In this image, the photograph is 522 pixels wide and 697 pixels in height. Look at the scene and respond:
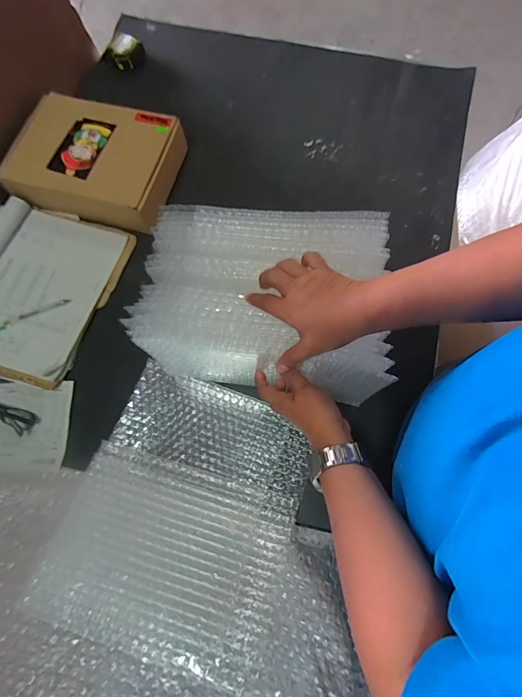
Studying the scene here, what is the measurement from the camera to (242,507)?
525 mm

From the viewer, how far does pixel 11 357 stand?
617 mm

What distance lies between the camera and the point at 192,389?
597 millimetres

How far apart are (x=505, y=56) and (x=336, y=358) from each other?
2021 millimetres

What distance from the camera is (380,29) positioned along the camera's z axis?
1.61 meters

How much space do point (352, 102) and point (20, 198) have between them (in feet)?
2.18

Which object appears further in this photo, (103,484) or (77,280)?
(77,280)

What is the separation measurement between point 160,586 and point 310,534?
0.20 meters

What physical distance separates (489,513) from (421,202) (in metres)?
0.60

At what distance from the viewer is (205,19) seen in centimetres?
181.4

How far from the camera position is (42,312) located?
63.4 centimetres

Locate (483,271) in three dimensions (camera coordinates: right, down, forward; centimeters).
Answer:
(19.0, -6.6, 30.2)

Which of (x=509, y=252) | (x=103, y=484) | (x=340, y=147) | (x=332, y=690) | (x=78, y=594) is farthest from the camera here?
(x=340, y=147)

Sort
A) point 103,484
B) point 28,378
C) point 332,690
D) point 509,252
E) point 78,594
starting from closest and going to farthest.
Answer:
point 509,252, point 332,690, point 78,594, point 103,484, point 28,378

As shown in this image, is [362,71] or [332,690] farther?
[362,71]

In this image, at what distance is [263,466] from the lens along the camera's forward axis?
1.819 feet

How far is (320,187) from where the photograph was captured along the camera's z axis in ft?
2.30

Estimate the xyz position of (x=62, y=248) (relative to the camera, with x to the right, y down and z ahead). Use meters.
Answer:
(-0.353, -0.180, 0.668)

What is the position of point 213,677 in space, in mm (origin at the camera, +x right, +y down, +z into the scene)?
(-51, 365, 435)

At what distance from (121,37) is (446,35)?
5.145ft

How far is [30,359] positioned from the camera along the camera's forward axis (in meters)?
0.61

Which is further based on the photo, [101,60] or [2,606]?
[101,60]

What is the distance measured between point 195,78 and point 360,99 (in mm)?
350
